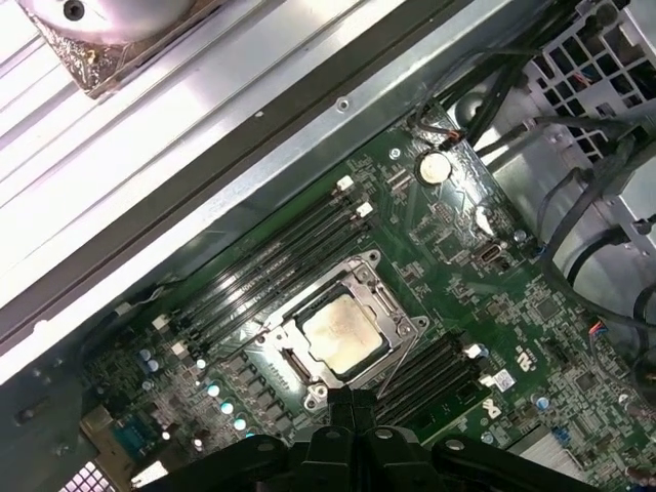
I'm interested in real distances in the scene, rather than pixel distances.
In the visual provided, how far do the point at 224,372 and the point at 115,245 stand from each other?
0.178 m

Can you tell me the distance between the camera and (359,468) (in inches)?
4.55

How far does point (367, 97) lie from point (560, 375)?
0.836ft

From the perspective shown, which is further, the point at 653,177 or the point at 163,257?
the point at 653,177

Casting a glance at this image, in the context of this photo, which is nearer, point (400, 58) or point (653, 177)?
point (400, 58)

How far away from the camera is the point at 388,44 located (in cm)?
12.2

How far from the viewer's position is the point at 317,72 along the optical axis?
12.2 cm

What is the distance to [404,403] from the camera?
277 mm

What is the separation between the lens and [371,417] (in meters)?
0.133

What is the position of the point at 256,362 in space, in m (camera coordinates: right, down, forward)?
(-0.049, 0.077, 0.279)

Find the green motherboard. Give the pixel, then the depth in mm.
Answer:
(533, 319), 278 mm

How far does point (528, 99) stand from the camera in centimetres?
28.8

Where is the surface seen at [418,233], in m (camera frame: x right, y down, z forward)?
(0.062, -0.012, 0.275)

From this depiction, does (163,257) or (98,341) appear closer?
(163,257)

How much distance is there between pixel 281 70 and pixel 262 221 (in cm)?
11.4

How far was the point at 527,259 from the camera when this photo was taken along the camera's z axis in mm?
276

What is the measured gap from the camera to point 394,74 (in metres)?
0.123

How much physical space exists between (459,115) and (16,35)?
0.330 metres
